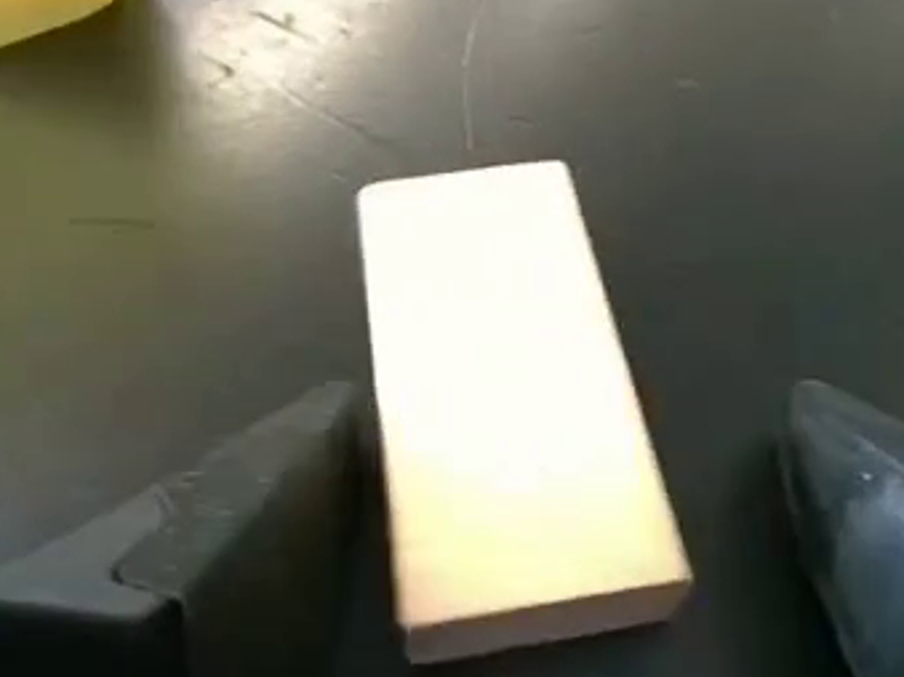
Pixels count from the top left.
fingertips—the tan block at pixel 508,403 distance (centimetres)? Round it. 2 centimetres
